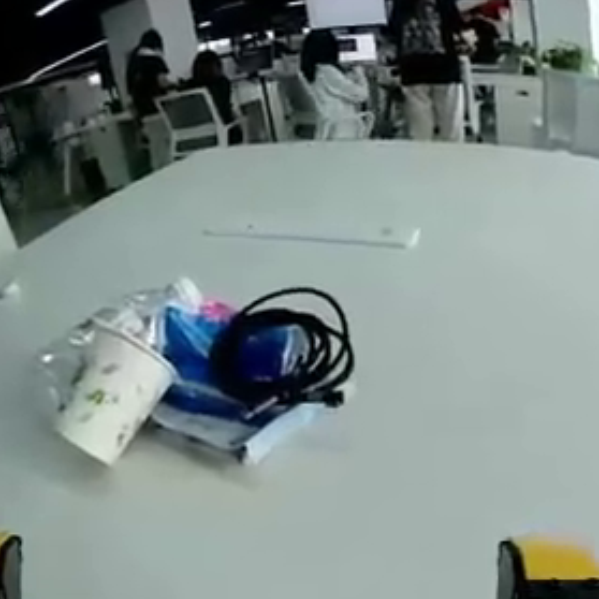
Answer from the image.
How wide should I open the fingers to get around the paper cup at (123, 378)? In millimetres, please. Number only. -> 53
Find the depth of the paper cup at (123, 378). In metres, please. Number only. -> 0.292
